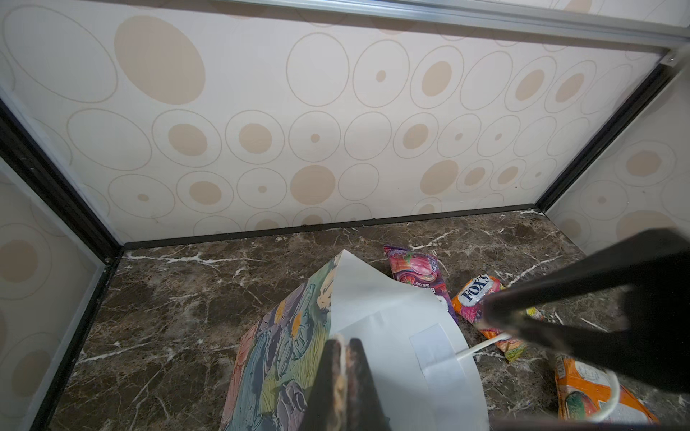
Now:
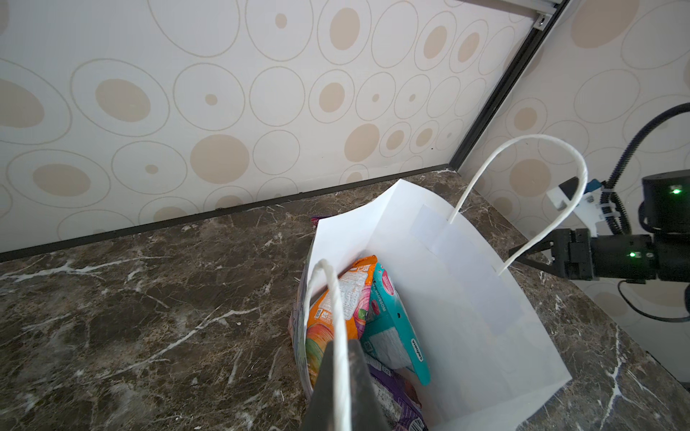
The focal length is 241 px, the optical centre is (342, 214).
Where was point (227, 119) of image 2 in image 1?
[324, 153]
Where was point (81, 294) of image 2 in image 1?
[205, 280]
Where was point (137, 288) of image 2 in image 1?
[241, 283]
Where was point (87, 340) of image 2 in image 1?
[206, 317]
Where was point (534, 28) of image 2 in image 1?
[660, 64]
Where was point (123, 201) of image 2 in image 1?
[238, 211]
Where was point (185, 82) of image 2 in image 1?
[299, 125]
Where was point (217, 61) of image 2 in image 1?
[325, 109]
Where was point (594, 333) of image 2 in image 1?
out of view
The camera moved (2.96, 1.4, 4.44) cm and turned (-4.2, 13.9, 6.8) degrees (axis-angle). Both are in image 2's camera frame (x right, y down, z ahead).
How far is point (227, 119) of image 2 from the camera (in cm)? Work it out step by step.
In image 1: (324, 153)
Lens distortion: small
With the camera's turn undone = (324, 153) rotated by (4.2, -13.9, -6.8) degrees = (253, 136)
Shift in x = 253 - 227 = 26 px
Pixels from centre = 253 - 342 = -89 px
Depth = (focal length × move right - pixels from centre × move ahead) / shift = (241 × 2.96 - (-89) × 4.44) / 26 = (713.36 - (-395.16)) / 26 = 1108.52 / 26 = 42.6 cm
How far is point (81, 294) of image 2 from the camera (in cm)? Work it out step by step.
In image 1: (205, 280)
Lens distortion: small
With the camera's turn undone = (205, 280) rotated by (4.2, -13.9, -6.8) degrees = (128, 294)
Shift in x = 128 - 81 = 47 px
Pixels from centre = 128 - 342 = -214 px
Depth = (focal length × move right - pixels from centre × move ahead) / shift = (241 × 2.96 - (-214) × 4.44) / 47 = (713.36 - (-950.16)) / 47 = 1663.52 / 47 = 35.4 cm
